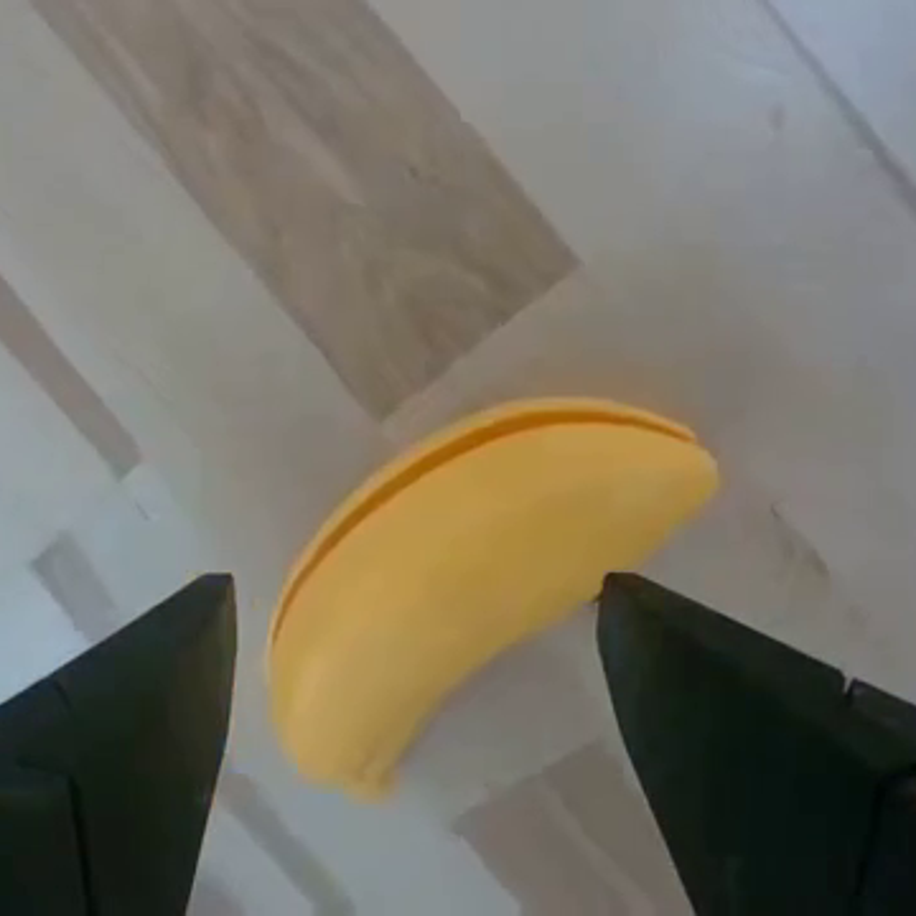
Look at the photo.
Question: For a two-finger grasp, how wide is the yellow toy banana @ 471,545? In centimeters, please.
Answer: About 3.4 cm.

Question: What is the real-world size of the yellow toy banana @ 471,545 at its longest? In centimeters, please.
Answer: About 7.8 cm.

